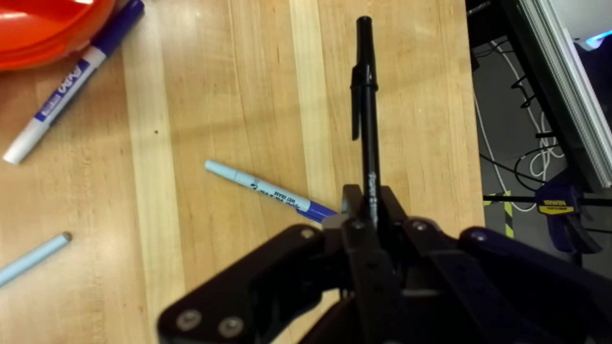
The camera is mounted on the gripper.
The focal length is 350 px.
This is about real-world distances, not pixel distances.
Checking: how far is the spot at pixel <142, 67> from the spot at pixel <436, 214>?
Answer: 29.3 centimetres
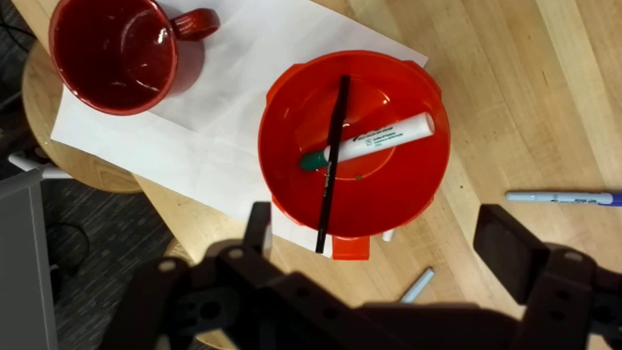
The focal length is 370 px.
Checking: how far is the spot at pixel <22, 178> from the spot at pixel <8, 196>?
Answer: 8.7 centimetres
